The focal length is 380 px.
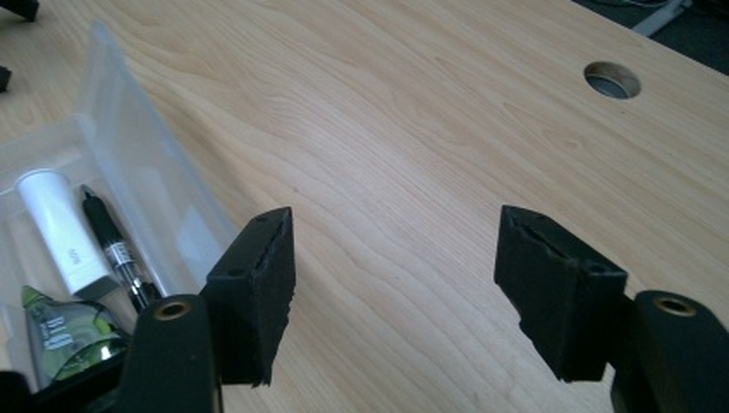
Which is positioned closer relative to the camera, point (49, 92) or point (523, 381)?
point (523, 381)

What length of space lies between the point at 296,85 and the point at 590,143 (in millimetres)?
240

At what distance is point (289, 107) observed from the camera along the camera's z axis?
0.297 m

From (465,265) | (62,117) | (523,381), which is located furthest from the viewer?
(62,117)

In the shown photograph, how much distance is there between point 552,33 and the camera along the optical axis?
1.192 ft

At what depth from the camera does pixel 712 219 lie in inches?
10.22

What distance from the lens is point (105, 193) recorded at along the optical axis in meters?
0.250

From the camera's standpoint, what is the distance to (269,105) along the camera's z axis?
29.7 cm

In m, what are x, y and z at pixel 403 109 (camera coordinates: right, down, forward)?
(0.032, -0.078, 0.301)

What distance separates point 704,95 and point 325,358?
0.387 metres

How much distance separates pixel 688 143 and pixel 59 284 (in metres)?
0.455

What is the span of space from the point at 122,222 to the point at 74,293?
2.13 inches

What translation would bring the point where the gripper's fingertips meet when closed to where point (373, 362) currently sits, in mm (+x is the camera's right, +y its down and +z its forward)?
(-3, 78, 89)

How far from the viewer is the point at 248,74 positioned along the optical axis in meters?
0.315

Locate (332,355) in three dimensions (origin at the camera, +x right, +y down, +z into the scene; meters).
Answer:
(-0.017, 0.081, 0.203)

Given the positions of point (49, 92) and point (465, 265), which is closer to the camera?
point (465, 265)

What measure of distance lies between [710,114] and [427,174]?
25.8 cm

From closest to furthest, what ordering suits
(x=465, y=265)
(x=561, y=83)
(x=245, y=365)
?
(x=245, y=365) < (x=465, y=265) < (x=561, y=83)

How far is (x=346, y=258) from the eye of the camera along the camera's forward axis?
0.232 meters

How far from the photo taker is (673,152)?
0.953ft

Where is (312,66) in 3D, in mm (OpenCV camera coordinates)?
(-45, -121, 324)

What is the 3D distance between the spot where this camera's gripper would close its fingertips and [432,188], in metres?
0.156

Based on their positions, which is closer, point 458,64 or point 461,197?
point 461,197

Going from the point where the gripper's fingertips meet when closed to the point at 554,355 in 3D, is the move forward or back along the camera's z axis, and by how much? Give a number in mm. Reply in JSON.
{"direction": "back", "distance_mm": 38}

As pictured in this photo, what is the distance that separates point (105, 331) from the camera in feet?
0.615

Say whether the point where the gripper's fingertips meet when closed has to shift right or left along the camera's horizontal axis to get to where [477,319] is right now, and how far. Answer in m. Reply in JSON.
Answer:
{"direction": "right", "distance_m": 0.057}

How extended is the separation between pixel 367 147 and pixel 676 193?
0.748 feet
